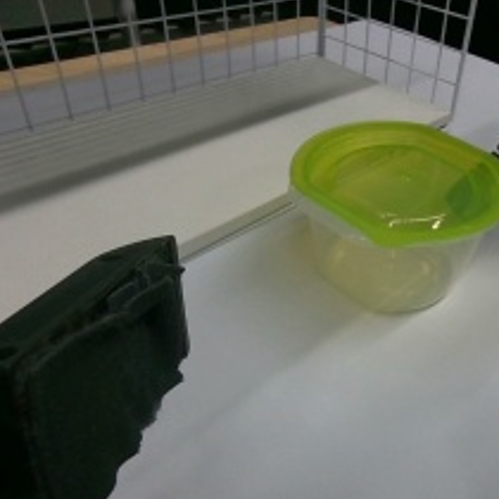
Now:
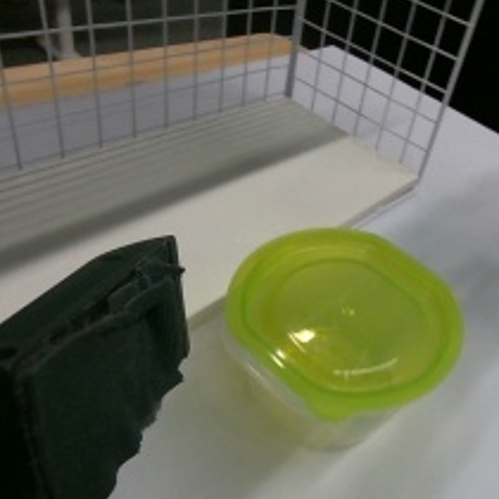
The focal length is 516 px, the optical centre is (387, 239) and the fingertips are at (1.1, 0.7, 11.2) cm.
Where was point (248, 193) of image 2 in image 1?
[281, 129]
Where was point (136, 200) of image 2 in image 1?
[175, 138]
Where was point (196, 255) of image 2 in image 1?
[234, 177]
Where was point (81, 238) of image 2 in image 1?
[124, 168]
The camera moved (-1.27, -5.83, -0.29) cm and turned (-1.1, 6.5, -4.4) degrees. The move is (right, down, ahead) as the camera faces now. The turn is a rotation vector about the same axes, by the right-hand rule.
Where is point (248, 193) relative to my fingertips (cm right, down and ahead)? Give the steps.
In image 1: (281, 129)
Lens distortion: small
Corrected for the turn = (281, 129) rotated by (1.1, -6.5, 4.4) degrees = (227, 105)
Shift in y = 105 − 193 = -88 px
Pixels from centre = 105 − 239 = -134 px
Depth = (focal length × move down − pixels from centre × move ahead) / shift = (516 × (-5.83) − (-134) × (-0.29)) / (-88) = (-3008.28 − 38.86) / (-88) = -3047.14 / (-88) = 34.6 cm
Right of the camera = (x − centre x) × depth / focal length = (248 − 387) × 34.6 / 516 = -9.3 cm
Down from the camera = (y − centre y) × depth / focal length = (193 − 239) × 34.6 / 516 = -3.1 cm
From the fingertips = (right, down, depth) − fingertips = (-9.3, -3.1, 34.6) − (1.1, 0.7, 11.2) = (-10.4, -3.8, 23.4) cm
Is that point where the fingertips would close? no
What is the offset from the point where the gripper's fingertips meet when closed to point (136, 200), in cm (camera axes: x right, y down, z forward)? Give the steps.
In image 1: (175, 138)
Lens distortion: small
Corrected for the turn = (175, 138) rotated by (1.1, -6.5, 4.4) degrees = (111, 103)
Shift in y = 103 − 200 = -97 px
Pixels from centre = 103 − 239 = -136 px
Depth = (focal length × move down − pixels from centre × move ahead) / shift = (516 × (-5.83) − (-136) × (-0.29)) / (-97) = (-3008.28 − 39.44) / (-97) = -3047.72 / (-97) = 31.4 cm
Right of the camera = (x − centre x) × depth / focal length = (136 − 387) × 31.4 / 516 = -15.3 cm
Down from the camera = (y − centre y) × depth / focal length = (200 − 239) × 31.4 / 516 = -2.4 cm
From the fingertips = (right, down, depth) − fingertips = (-15.3, -2.4, 31.4) − (1.1, 0.7, 11.2) = (-16.4, -3.1, 20.2) cm
Is that point where the fingertips would close? no
